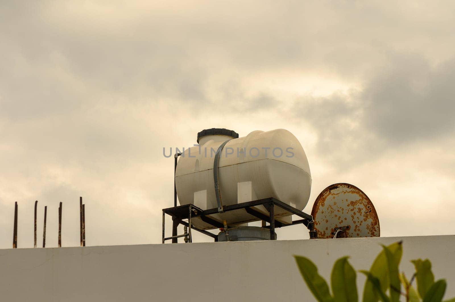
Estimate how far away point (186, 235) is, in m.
12.070
